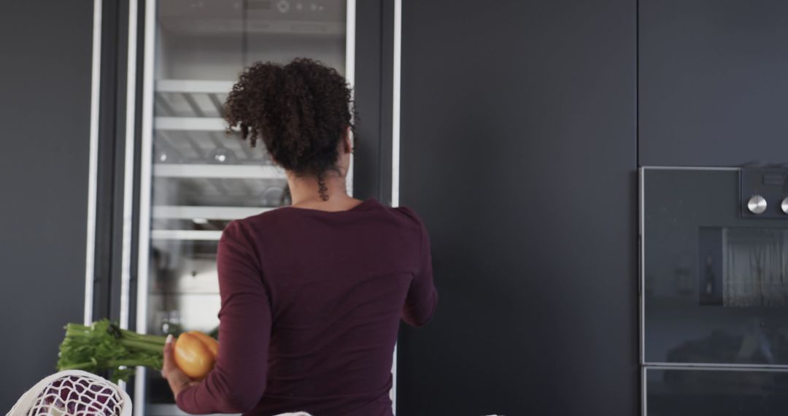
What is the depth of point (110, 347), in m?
1.72
